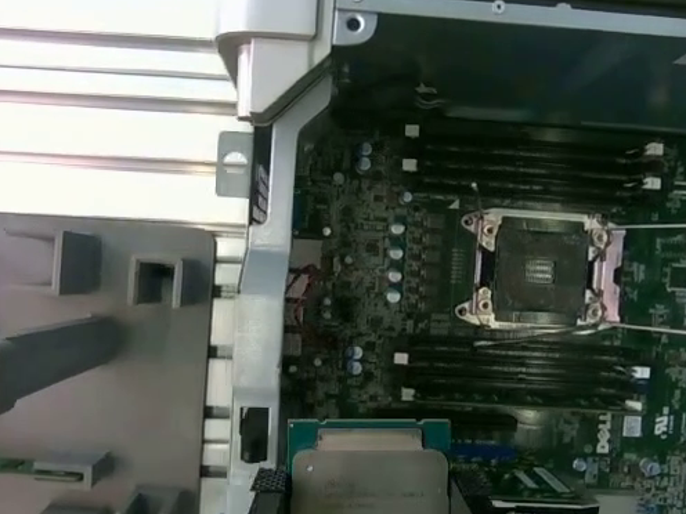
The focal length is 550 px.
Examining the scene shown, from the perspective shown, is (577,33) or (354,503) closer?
(354,503)

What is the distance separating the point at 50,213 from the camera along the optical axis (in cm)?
35.1

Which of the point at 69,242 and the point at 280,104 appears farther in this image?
the point at 69,242

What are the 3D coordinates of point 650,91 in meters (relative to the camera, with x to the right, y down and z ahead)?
(0.158, -0.085, 0.284)

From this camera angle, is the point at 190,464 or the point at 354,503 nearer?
the point at 354,503

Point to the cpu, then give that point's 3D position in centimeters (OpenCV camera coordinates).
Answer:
(365, 513), at (0.6, 6.8, 14.2)

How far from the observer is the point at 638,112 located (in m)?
0.32

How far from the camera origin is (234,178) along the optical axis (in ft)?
0.67

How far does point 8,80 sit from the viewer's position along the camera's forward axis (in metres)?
0.35

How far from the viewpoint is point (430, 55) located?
0.813 feet

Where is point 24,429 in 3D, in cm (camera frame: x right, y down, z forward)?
(-20.5, 11.0, 34.1)

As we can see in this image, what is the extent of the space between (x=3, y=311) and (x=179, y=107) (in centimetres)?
17.2

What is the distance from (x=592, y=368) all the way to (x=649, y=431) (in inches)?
2.33

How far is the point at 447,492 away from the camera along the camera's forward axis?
14.3 cm

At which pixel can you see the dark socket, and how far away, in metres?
(538, 268), 0.345 metres

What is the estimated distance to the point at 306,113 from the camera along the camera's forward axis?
0.21 m

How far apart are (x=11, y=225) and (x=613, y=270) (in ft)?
1.24

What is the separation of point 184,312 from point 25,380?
120mm

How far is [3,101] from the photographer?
1.154 ft
